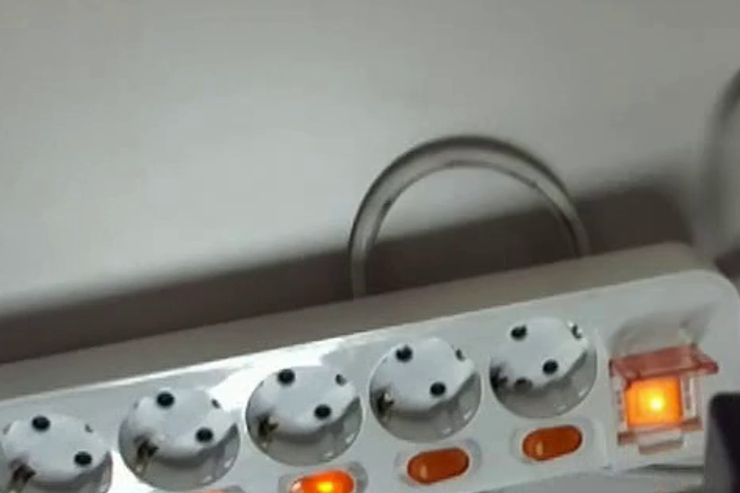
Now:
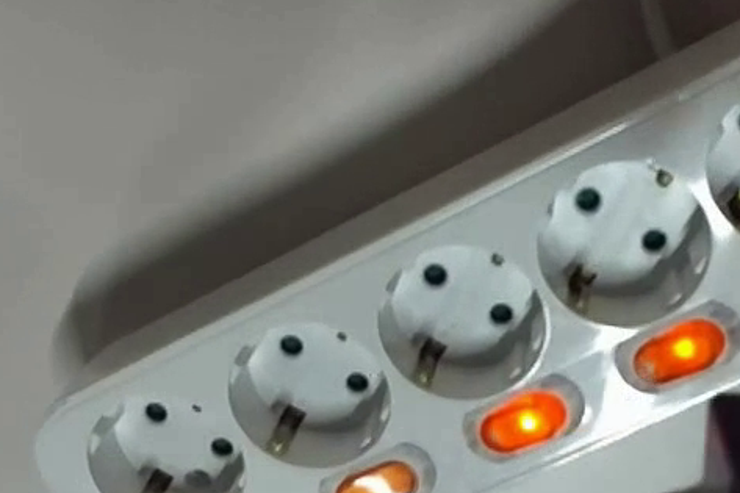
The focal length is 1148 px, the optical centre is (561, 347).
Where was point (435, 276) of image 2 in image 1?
[165, 400]
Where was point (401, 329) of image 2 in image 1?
[130, 431]
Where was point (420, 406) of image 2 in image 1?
[131, 487]
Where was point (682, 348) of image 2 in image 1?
[324, 486]
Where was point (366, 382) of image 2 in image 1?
[90, 460]
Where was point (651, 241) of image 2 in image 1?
[320, 412]
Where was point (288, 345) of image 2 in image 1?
[38, 422]
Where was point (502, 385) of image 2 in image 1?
[195, 485]
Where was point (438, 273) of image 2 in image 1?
[168, 398]
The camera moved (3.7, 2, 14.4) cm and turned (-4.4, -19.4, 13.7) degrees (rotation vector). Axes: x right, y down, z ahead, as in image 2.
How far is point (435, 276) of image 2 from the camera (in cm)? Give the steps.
Same point in image 1: (165, 400)
Lens distortion: small
With the camera's turn undone = (165, 400) rotated by (4.4, 19.4, -13.7) degrees = (577, 353)
Parallax in x = 577 - 435 = 142 px
Pixels from centre = 577 - 561 = 16 px
Depth = (focal length * move right - pixels from centre * move ahead) / parallax = (1148 * 3.7 - 16 * 14.4) / 142 = (4247.6 - 230.4) / 142 = 4017.2 / 142 = 28.3 cm
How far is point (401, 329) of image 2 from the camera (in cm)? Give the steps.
Same point in image 1: (130, 431)
Lens distortion: small
With the camera's turn undone = (130, 431) rotated by (4.4, 19.4, -13.7) degrees = (554, 389)
Parallax in x = 554 - 401 = 153 px
Pixels from centre = 554 - 561 = -7 px
Depth = (focal length * move right - pixels from centre * move ahead) / parallax = (1148 * 3.7 - (-7) * 14.4) / 153 = (4247.6 - (-100.8)) / 153 = 4348.4 / 153 = 28.4 cm
